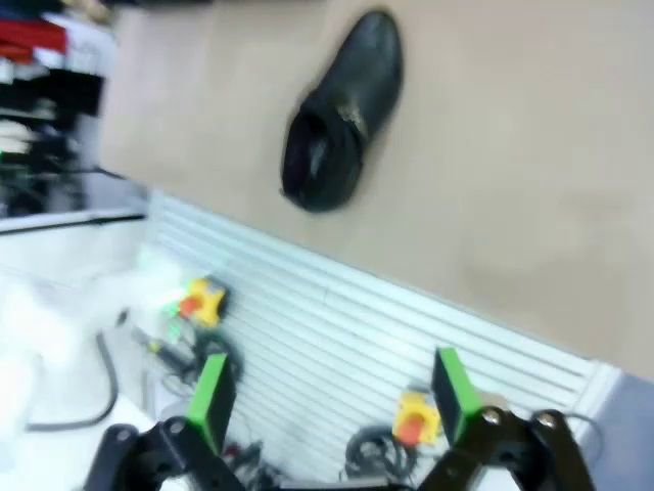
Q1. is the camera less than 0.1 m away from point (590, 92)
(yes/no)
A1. No.

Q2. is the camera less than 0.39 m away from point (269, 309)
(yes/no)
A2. No.

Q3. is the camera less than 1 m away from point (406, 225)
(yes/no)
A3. Yes.

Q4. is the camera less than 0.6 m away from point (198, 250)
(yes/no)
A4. No.

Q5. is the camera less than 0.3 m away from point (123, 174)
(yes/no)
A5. No.

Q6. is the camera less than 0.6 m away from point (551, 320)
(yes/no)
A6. Yes.

